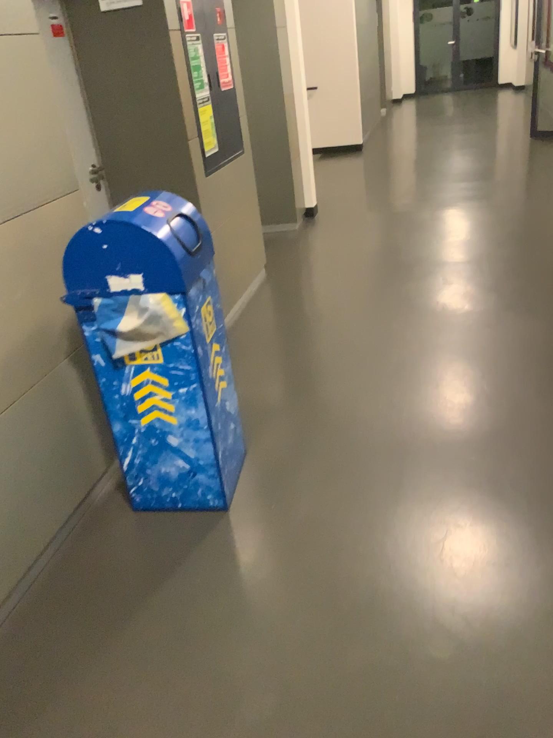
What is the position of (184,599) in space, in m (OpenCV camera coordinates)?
(-0.27, 0.72, 1.86)

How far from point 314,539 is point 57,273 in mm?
1244

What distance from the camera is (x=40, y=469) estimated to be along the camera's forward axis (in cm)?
203

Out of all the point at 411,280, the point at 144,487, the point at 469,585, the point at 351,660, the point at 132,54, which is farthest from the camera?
the point at 411,280

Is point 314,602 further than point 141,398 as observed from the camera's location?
No

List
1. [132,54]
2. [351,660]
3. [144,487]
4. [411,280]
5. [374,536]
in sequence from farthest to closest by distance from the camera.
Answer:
[411,280] → [132,54] → [144,487] → [374,536] → [351,660]

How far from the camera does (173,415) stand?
2.08 m

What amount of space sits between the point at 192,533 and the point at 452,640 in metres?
0.91

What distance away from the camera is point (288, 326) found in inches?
140

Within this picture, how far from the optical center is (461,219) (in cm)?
499

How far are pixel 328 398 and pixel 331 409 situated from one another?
3.8 inches

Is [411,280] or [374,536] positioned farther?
[411,280]

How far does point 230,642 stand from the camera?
1.70m

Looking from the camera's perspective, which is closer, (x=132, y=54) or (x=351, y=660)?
(x=351, y=660)

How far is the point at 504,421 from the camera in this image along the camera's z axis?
2471 millimetres

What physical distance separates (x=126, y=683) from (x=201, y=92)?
2.90 metres

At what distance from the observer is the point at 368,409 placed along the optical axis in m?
2.66

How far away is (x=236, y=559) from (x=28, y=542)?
662 millimetres

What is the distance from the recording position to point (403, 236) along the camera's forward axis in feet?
15.6

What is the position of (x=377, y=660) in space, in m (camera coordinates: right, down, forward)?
(0.27, 0.78, 1.60)

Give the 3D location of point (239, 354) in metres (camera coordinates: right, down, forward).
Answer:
(-0.19, -0.03, 3.29)

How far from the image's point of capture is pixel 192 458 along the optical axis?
215 cm

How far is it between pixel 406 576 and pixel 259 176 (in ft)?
12.6
